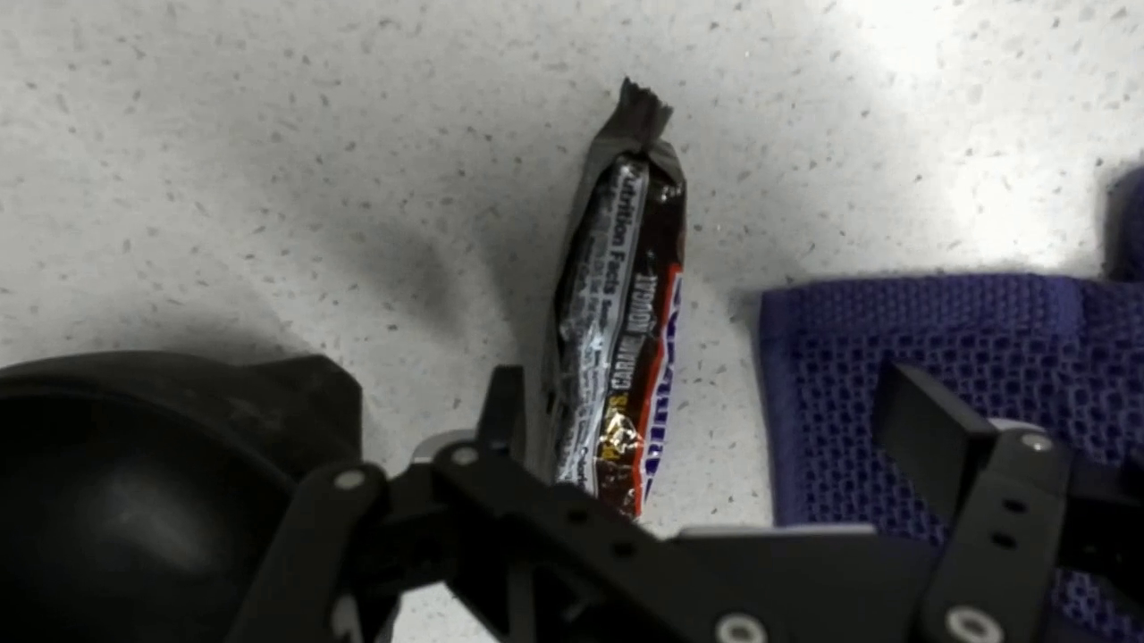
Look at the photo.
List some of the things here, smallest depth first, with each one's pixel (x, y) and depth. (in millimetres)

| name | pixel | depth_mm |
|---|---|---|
| brown candy bar | [610, 356] | 163 |
| purple cloth | [1063, 355] | 168 |

